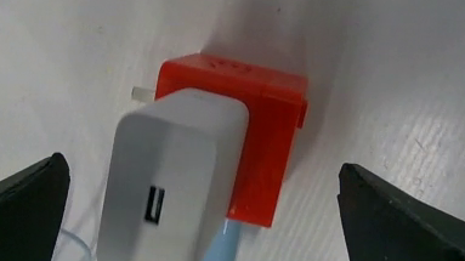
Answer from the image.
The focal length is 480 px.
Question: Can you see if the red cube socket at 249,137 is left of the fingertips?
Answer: no

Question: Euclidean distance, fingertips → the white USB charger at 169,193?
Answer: It's 14 mm.

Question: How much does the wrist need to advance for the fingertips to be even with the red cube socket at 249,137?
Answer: Close to 33 mm.

